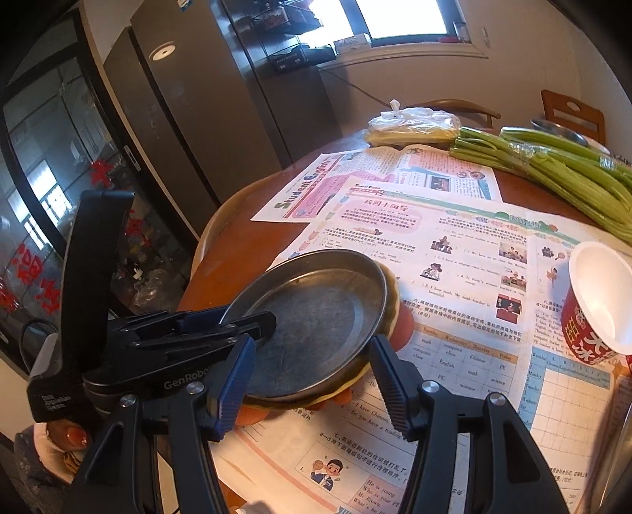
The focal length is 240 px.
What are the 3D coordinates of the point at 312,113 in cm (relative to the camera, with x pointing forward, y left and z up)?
(97.4, 0.6, 78.3)

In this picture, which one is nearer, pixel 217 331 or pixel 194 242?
pixel 217 331

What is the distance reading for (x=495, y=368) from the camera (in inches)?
5.21

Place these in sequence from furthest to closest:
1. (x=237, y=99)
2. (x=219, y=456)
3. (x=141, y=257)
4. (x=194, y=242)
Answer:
1. (x=194, y=242)
2. (x=141, y=257)
3. (x=237, y=99)
4. (x=219, y=456)

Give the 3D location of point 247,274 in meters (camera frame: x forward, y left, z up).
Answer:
(0.298, 0.083, 0.003)

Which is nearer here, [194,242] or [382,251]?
[382,251]

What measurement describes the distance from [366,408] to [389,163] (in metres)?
0.393

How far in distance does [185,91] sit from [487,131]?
3.558 feet

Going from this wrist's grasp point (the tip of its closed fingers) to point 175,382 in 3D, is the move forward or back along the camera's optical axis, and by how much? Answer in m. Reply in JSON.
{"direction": "back", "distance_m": 0.041}

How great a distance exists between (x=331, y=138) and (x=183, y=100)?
0.787m

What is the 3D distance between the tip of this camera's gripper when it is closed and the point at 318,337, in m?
0.040

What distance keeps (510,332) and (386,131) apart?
1.412 ft

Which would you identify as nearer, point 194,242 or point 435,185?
point 435,185

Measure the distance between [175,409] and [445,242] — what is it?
26.5 cm

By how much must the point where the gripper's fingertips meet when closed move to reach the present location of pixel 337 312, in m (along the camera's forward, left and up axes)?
(0.049, -0.017, 0.010)

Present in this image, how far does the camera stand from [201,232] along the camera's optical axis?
1479mm

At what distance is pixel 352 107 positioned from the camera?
1.111 meters

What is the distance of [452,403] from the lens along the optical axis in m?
0.064

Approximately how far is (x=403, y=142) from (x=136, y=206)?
1590mm

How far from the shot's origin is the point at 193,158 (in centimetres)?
97.1

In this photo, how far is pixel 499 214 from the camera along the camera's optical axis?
0.750ft

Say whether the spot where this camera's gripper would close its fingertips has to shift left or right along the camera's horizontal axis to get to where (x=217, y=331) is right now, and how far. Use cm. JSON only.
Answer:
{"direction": "left", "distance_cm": 5.7}

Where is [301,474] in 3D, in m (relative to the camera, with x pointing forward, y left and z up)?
(0.129, 0.008, -0.138)

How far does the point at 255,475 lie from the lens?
0.436ft

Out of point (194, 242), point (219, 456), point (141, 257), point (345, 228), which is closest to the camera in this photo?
point (219, 456)

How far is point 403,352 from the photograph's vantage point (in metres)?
0.172

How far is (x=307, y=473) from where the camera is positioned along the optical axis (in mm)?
128
